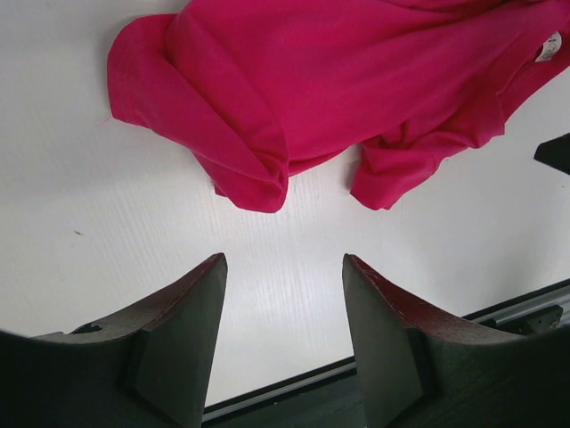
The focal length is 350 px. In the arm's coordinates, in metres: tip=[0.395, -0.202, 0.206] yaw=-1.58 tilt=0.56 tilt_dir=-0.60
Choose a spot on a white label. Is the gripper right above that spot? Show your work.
White label: pixel (553, 45)
Going straight down, the gripper lands at: (227, 174)
Gap right in the picture ≈ 0.327 m
Gap up in the picture ≈ 0.092 m
Picture right, in the arm's axes = (cos(yaw), sin(yaw)) = (cos(-1.58), sin(-1.58)) = (-0.009, -1.000)
Picture up, in the arm's axes = (-sin(yaw), cos(yaw)) = (1.000, -0.009)
Move = gap right × picture right + gap up × picture up = 0.327 × (-0.009, -1.000) + 0.092 × (1.000, -0.009) = (0.089, -0.328) m
Target = tip + move = (0.395, -0.202) + (0.089, -0.328) = (0.484, -0.530) m
Distance to move = √(0.089² + (-0.328)²) = 0.340 m
Lined up (within 0.02 m)? 0.340 ≥ 0.02, so no
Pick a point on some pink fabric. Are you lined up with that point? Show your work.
Pink fabric: pixel (265, 86)
Going straight down, the gripper lands at: (227, 174)
Gap right in the picture ≈ 0.037 m
Gap up in the picture ≈ 0.059 m
Picture right, in the arm's axes = (cos(yaw), sin(yaw)) = (cos(-1.58), sin(-1.58)) = (-0.009, -1.000)
Picture up, in the arm's axes = (-sin(yaw), cos(yaw)) = (1.000, -0.009)
Move = gap right × picture right + gap up × picture up = 0.037 × (-0.009, -1.000) + 0.059 × (1.000, -0.009) = (0.059, -0.038) m
Target = tip + move = (0.395, -0.202) + (0.059, -0.038) = (0.454, -0.240) m
Distance to move = √(0.059² + (-0.038)²) = 0.070 m
Lined up (within 0.02 m)? 0.070 ≥ 0.02, so no
